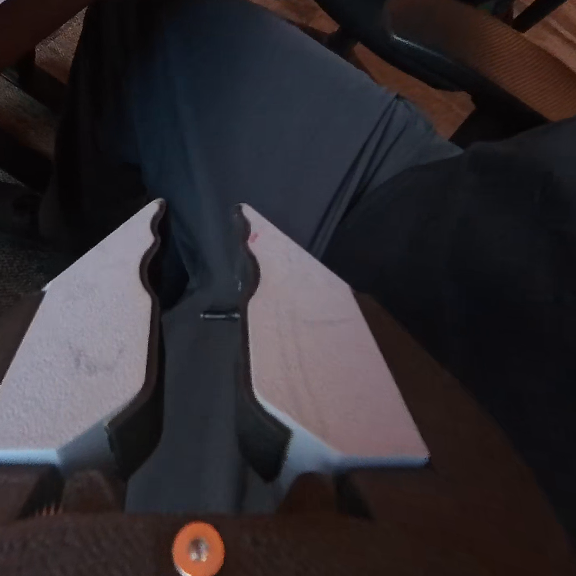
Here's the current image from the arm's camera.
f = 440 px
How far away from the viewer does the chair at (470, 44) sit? 38.3cm
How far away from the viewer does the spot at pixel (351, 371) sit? 8.2cm
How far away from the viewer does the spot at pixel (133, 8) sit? 31.7cm
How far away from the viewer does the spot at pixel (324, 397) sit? 7.6cm
